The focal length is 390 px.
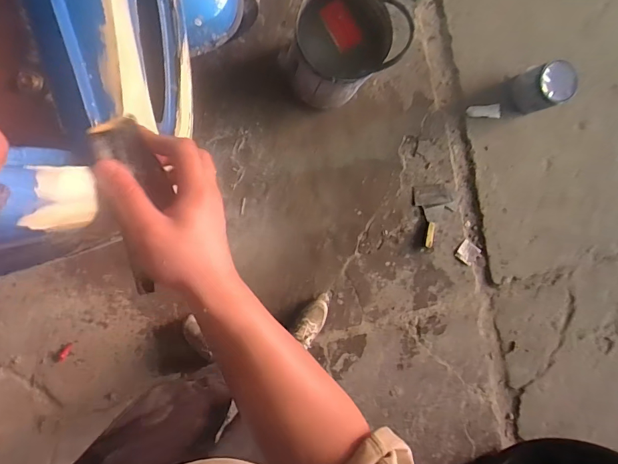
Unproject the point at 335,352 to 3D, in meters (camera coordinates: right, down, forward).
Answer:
(0.106, 0.476, 1.545)

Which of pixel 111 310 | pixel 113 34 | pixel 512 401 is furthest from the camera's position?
pixel 512 401

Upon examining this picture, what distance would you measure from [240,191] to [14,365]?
98.4 centimetres

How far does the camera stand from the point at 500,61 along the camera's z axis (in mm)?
1439

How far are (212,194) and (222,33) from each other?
0.630 meters

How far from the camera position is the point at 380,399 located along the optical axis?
63.01 inches

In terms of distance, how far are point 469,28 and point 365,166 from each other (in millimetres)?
663

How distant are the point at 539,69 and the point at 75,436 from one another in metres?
2.093

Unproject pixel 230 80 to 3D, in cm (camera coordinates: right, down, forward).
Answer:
(-27.2, -52.2, 134.6)

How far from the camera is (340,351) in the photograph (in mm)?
1557

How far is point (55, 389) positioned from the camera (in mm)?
1375

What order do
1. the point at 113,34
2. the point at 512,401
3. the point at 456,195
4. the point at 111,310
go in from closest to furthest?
the point at 113,34, the point at 111,310, the point at 456,195, the point at 512,401

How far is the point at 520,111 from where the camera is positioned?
1.428m

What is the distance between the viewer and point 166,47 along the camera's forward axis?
56.5cm

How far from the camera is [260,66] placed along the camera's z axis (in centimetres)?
132.4

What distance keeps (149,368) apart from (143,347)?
80 millimetres

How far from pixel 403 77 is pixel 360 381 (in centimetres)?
119.9

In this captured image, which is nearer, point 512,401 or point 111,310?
point 111,310

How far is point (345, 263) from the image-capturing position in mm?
1516

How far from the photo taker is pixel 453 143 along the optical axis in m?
1.489

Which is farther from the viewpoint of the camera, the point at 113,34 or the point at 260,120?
the point at 260,120

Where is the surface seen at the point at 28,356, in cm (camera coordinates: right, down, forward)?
(-97.0, 43.1, 134.8)
